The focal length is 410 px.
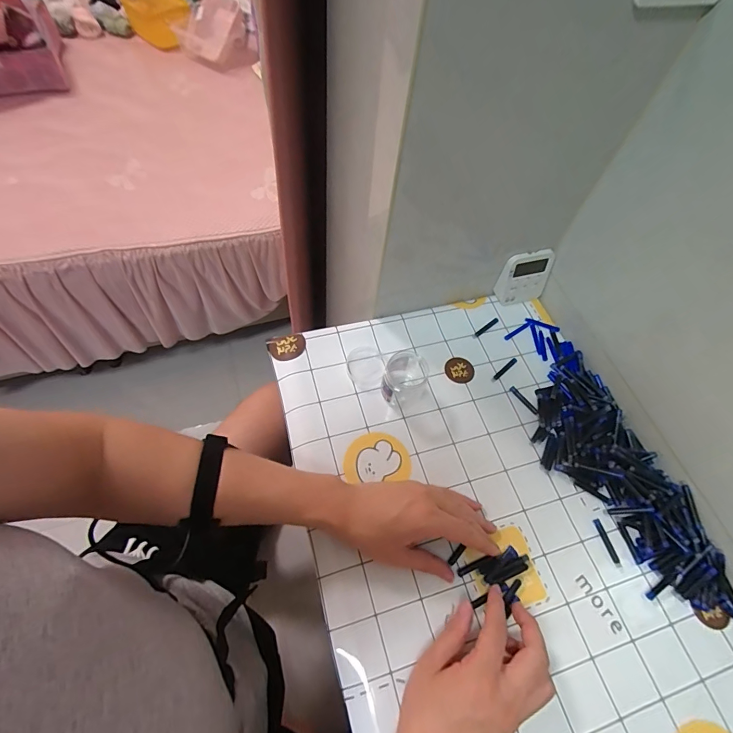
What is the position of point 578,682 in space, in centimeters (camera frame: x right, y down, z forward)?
(20.6, 30.7, 39.7)

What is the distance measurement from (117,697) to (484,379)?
0.477 metres

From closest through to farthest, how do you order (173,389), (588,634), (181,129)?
(588,634), (181,129), (173,389)

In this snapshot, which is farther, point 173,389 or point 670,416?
point 173,389

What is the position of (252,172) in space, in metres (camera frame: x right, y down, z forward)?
(-0.299, -0.508, 1.067)

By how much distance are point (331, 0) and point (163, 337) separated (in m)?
0.906

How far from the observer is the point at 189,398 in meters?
1.406

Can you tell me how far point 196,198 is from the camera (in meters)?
1.062

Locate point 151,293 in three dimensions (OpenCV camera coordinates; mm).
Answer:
(-536, -182, 1018)

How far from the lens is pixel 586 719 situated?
0.384 m

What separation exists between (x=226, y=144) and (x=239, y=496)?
105.2 centimetres

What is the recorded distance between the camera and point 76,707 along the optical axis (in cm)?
22.9

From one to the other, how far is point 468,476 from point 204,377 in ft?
3.783

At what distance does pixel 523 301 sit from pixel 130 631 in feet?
1.995

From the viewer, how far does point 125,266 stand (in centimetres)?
92.8

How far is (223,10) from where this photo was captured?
1.314m

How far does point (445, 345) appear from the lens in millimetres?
578

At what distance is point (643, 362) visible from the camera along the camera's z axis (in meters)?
0.506

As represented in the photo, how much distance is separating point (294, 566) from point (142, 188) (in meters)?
1.053

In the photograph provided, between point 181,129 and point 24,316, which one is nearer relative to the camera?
point 24,316

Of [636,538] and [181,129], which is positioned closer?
[636,538]

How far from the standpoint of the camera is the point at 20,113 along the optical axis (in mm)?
1005

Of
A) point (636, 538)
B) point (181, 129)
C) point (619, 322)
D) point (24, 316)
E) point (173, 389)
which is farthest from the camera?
point (173, 389)
